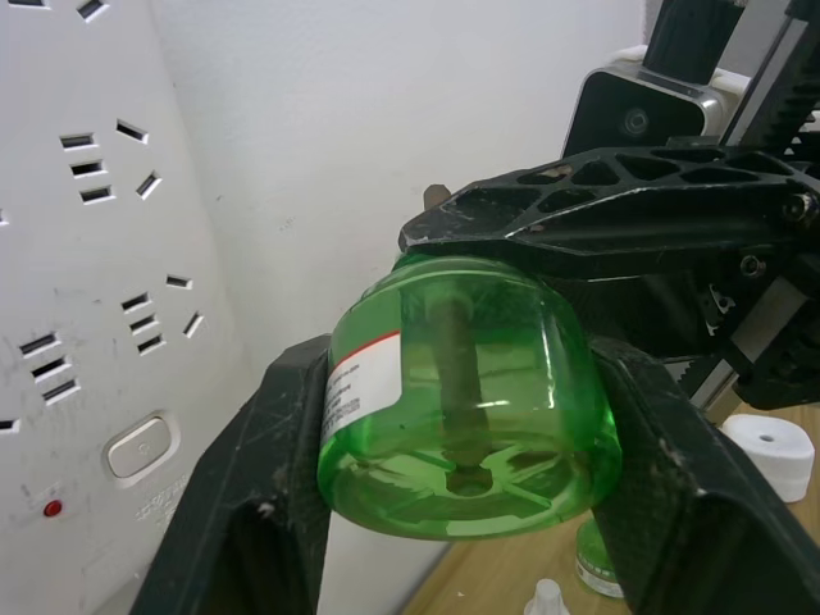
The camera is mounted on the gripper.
The green bottle at (468, 428) stays where it is. Does the white cap at (778, 447) need to be moved left or right to reach it?
Answer: left
Is the green bottle at (468, 428) narrow enough to fit between fingers that open to 2 cm? (Y/N)
Answer: N
Does sliding the white cap at (778, 447) across to the green bottle at (468, 428) bring it closer to the camera or take it farther from the camera?
Answer: closer
